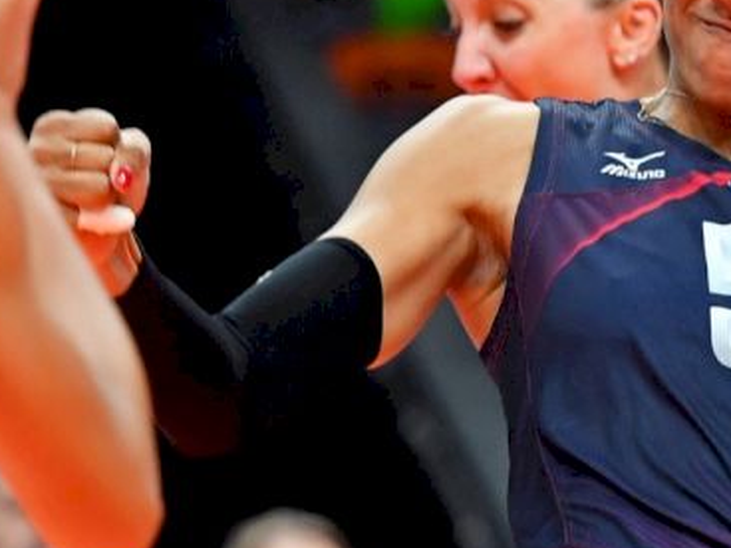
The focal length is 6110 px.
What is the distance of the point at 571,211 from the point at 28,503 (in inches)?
74.7

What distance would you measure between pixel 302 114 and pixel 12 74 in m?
19.0

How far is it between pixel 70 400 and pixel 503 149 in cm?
227

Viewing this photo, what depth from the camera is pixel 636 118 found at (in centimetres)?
758

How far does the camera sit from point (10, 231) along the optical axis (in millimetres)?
5238

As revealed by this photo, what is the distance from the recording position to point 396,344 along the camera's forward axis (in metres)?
7.47

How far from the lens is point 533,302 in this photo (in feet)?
23.8

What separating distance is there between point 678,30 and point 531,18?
1.36 metres

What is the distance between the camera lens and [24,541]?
17298 millimetres

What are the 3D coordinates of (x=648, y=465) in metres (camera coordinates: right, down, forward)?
(0.32, 0.22, 6.95)

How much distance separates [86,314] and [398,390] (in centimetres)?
1732

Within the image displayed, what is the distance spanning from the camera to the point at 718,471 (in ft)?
22.7

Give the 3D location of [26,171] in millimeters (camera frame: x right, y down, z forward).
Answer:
(-298, -90, 5367)

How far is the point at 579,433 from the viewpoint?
705 centimetres

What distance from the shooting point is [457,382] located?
23.3 meters

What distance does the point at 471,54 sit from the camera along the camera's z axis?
882 cm

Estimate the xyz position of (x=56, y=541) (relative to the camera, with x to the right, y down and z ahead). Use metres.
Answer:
(-0.28, 0.24, 5.59)
